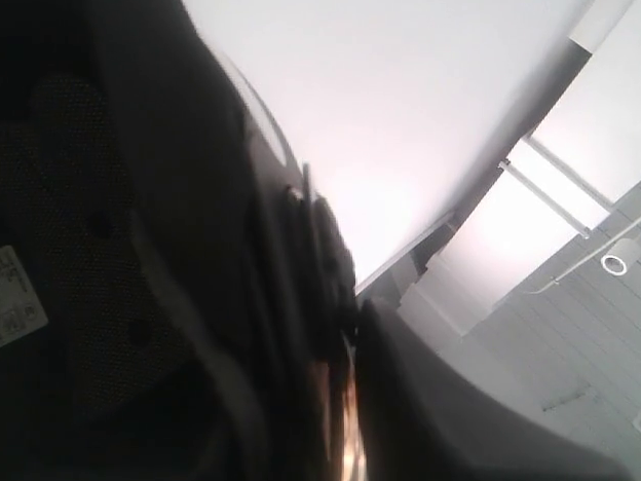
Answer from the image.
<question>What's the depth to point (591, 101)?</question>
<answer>2.23 metres</answer>
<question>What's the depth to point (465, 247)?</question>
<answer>3.28 metres</answer>
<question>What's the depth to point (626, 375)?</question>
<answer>3.90 metres</answer>
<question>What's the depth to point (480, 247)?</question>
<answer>3.18 metres</answer>
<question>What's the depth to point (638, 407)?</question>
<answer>3.96 metres</answer>
